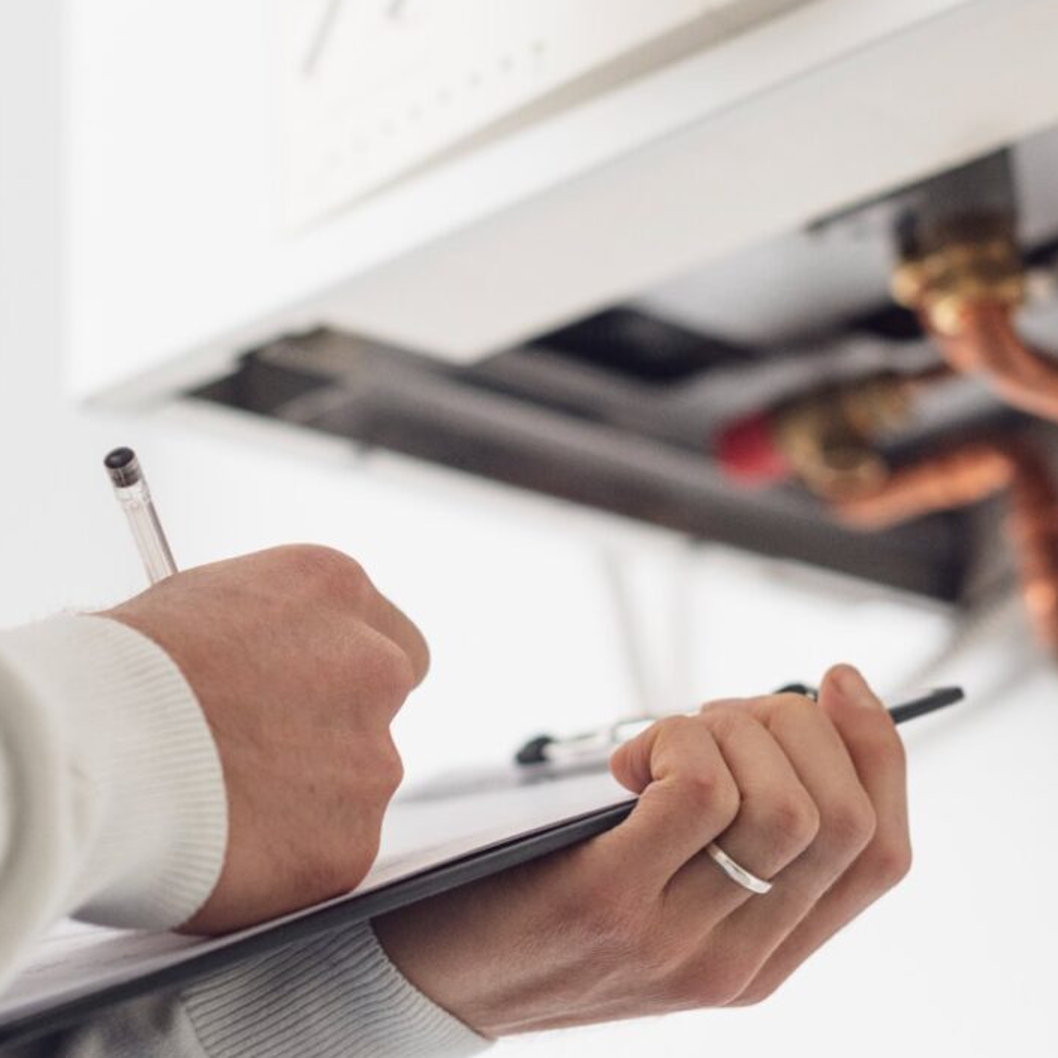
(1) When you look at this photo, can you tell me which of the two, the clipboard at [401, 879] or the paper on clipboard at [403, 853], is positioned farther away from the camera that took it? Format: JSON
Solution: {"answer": "paper on clipboard"}
